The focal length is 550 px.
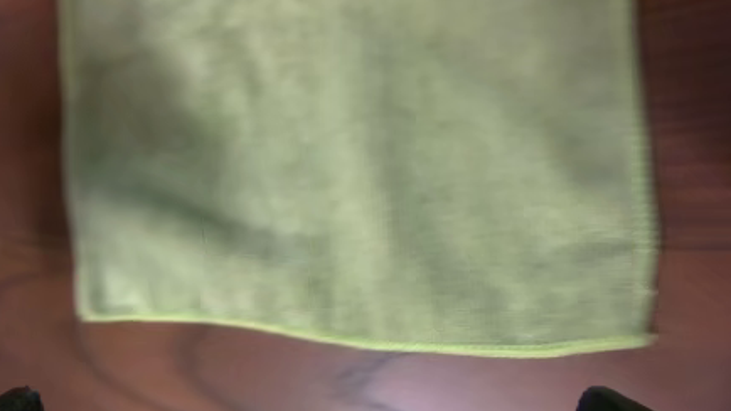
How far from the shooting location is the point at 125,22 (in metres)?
0.306

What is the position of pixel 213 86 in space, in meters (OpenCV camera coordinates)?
(-0.078, -0.060, 0.273)

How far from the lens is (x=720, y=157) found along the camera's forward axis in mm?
181

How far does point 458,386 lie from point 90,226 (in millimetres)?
232

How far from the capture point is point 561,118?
0.657 feet

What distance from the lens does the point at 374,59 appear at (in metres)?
0.233

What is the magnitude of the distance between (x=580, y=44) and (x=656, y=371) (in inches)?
4.39

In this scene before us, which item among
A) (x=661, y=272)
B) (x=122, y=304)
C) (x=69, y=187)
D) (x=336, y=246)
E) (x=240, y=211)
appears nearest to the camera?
(x=661, y=272)

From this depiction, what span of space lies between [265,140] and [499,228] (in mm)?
115

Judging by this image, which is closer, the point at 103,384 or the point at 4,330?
the point at 103,384

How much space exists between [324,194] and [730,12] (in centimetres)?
15.2

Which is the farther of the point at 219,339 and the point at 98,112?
the point at 98,112

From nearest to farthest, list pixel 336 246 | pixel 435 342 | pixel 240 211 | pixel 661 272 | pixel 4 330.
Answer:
pixel 661 272, pixel 435 342, pixel 336 246, pixel 240 211, pixel 4 330

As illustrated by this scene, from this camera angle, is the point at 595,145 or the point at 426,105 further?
the point at 426,105

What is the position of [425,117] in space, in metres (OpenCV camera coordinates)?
(0.023, -0.035, 0.222)

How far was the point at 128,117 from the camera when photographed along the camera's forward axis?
30.0cm

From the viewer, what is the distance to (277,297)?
0.816 ft

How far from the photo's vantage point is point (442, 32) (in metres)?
0.221

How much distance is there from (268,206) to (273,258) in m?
0.025

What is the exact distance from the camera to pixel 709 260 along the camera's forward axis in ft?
0.589

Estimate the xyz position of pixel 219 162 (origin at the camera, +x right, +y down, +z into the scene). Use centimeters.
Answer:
(-7.3, -2.1, 26.8)

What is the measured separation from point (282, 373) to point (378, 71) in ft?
0.459

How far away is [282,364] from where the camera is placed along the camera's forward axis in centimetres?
24.6
